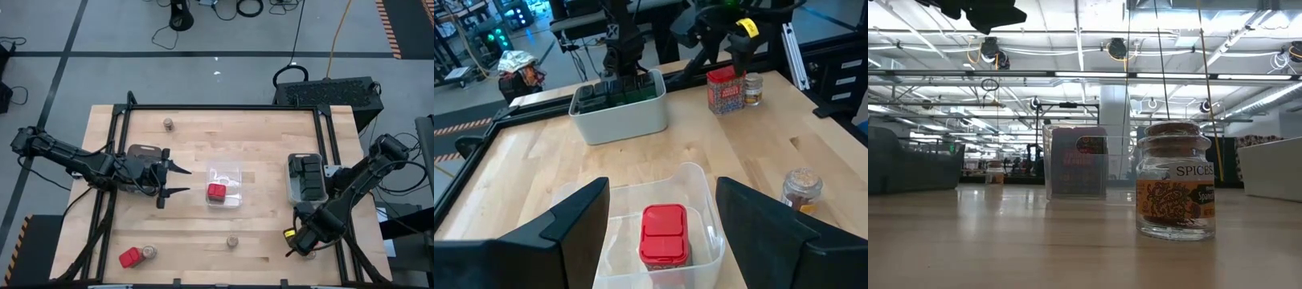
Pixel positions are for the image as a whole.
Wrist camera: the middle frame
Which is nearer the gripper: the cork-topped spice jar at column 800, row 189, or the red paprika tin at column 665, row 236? the red paprika tin
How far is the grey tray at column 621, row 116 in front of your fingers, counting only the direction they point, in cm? 39.6 cm
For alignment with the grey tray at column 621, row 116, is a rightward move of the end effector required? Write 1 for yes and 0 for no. 0
